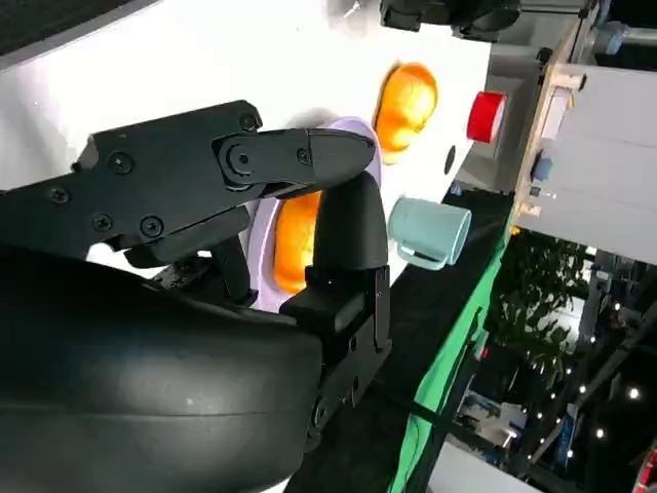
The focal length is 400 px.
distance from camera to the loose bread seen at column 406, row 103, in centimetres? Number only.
39.9
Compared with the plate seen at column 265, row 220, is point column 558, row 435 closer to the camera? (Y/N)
N
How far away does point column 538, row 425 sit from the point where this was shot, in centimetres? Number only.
407.1
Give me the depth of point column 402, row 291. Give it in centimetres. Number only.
103.0
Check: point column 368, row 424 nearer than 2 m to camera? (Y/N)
Y
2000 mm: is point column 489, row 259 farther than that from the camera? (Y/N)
N
